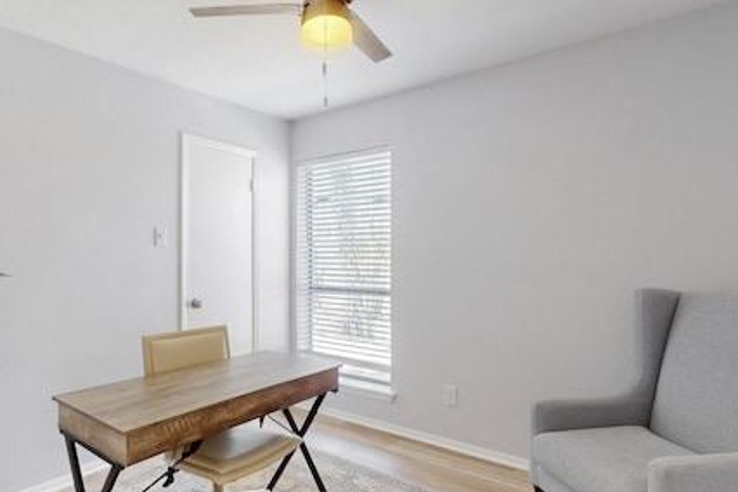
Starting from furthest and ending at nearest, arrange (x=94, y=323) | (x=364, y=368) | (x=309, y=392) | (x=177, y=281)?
(x=364, y=368) > (x=177, y=281) > (x=94, y=323) > (x=309, y=392)

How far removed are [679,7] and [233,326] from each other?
3.18m

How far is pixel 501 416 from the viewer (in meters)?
2.97

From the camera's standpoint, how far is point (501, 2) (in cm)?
232

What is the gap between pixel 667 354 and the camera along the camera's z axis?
2400 millimetres

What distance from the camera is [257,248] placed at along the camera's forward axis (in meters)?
3.68

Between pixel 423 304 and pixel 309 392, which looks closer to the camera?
pixel 309 392

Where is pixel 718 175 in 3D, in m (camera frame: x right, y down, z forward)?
(1.61, -0.32, 2.47)

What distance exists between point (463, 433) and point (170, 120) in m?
2.82

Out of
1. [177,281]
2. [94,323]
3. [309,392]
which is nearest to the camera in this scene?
[309,392]

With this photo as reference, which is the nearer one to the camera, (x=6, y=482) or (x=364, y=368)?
(x=6, y=482)

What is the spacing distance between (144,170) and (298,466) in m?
2.06

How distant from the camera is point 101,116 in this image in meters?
2.62

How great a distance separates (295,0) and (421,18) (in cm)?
63

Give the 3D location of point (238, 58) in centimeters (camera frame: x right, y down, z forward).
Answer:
(-79, -111, 272)

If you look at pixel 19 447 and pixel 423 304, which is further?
pixel 423 304

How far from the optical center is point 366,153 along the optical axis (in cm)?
362

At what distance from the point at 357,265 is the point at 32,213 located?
2.22m

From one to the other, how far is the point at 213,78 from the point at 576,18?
2083mm

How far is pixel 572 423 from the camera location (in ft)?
7.48

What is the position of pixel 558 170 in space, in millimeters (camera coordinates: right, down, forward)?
(1047, -424, 2857)

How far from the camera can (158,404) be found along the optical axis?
5.09 feet

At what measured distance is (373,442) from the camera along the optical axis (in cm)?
318
